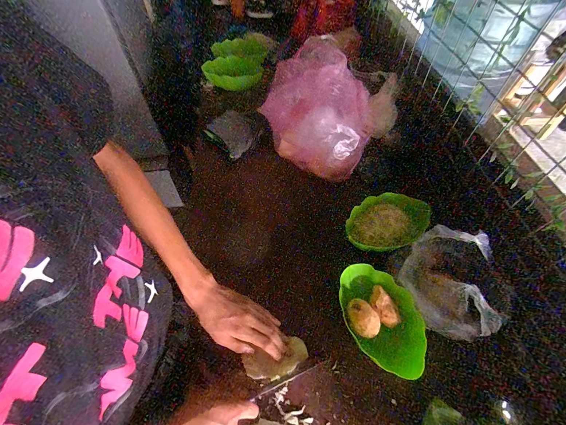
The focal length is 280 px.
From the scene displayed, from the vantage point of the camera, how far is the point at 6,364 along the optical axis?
178 mm

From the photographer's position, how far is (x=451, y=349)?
45.6 centimetres

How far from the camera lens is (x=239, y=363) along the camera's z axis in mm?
453

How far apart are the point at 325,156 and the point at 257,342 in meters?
0.40

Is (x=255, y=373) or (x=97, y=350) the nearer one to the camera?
(x=97, y=350)

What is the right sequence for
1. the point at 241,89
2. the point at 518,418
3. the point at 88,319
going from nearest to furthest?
the point at 88,319 < the point at 518,418 < the point at 241,89

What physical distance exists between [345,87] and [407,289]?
420mm

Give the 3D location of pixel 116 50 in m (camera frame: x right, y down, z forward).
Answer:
(-0.564, -0.548, 0.952)

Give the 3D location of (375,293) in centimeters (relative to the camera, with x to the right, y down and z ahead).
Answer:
(16.3, 14.4, 49.6)

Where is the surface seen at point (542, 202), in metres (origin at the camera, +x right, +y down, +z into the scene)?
(0.378, -0.015, 0.409)

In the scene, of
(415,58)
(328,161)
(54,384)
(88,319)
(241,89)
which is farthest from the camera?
(241,89)

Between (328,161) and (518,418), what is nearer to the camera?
(518,418)

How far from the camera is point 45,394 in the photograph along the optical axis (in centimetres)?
21.6

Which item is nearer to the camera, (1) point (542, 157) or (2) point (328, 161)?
(1) point (542, 157)

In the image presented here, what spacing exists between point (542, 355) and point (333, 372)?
0.30 m

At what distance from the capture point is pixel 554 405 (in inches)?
15.21

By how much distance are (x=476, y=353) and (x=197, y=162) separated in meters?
0.68

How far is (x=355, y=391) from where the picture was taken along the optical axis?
0.45 metres

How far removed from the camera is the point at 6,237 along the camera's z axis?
0.17m

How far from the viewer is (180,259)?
0.45 metres

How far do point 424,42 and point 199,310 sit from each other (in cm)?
73.5

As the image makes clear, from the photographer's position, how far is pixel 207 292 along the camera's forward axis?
447 mm

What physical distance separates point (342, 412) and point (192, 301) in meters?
0.29
